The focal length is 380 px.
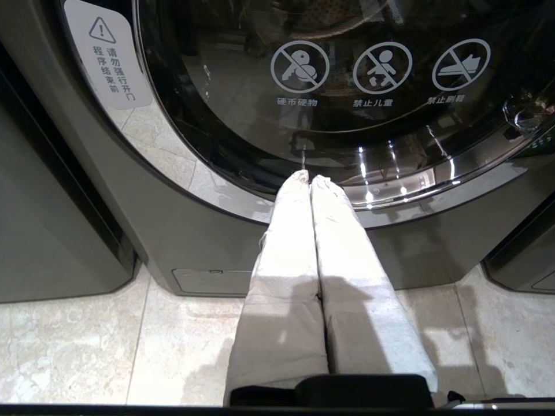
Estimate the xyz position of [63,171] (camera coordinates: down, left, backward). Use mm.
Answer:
(-50, 294, -517)

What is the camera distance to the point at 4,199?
494 mm

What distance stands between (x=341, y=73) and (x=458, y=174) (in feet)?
0.726

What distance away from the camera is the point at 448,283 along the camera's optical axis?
800 millimetres

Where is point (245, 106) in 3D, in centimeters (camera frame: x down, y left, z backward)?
(-10.3, 3.2, -38.3)

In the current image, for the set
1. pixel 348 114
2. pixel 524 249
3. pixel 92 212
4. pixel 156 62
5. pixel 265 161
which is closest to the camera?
pixel 156 62

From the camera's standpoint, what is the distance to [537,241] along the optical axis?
0.662 meters

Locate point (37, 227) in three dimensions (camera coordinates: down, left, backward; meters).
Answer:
(0.030, 0.356, -0.556)

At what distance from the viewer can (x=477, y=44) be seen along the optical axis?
1.089ft

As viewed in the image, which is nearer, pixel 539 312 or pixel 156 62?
pixel 156 62

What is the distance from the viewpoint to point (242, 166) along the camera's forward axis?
446mm

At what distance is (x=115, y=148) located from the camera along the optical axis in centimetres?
40.9

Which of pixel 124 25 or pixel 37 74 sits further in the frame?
pixel 37 74

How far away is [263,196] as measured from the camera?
1.526 ft

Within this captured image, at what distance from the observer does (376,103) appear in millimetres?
376

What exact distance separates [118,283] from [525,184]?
0.735 m

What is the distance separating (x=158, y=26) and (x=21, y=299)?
707mm

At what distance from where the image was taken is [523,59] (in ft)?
1.159

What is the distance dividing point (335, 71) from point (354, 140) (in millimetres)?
101

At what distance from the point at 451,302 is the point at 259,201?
0.551 m

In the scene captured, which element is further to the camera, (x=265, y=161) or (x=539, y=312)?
(x=539, y=312)

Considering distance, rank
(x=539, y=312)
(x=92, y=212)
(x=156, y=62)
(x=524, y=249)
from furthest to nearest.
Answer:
(x=539, y=312) → (x=524, y=249) → (x=92, y=212) → (x=156, y=62)

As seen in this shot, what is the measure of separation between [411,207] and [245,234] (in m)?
0.237
